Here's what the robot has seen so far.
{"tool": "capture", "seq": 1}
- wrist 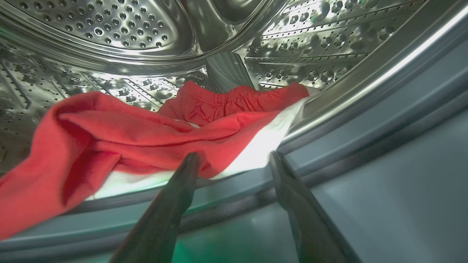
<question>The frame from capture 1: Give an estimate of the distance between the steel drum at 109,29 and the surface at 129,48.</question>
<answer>3.3cm</answer>
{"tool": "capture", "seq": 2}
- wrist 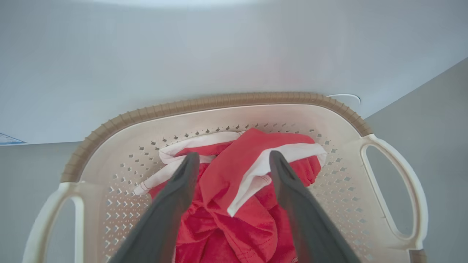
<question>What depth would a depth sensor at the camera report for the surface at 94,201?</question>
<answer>18.0cm</answer>
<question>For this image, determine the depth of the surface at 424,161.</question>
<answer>35.7cm</answer>
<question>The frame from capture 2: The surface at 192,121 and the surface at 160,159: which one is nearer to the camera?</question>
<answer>the surface at 192,121</answer>
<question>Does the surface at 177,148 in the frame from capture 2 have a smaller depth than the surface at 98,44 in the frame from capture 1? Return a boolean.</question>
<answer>true</answer>
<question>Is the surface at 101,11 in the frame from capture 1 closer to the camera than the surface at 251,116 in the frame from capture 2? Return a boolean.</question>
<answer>false</answer>
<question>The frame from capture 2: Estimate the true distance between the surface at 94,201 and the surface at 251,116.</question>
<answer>18.8cm</answer>
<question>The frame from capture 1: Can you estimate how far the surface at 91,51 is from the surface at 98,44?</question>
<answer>1.4cm</answer>
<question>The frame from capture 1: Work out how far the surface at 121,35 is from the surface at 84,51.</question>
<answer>5.5cm</answer>
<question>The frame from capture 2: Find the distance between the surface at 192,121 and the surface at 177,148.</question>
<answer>4.5cm</answer>
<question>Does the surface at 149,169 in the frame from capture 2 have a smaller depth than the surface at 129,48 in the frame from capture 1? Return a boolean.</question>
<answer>true</answer>
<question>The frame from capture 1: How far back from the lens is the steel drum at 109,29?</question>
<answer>24.5cm</answer>
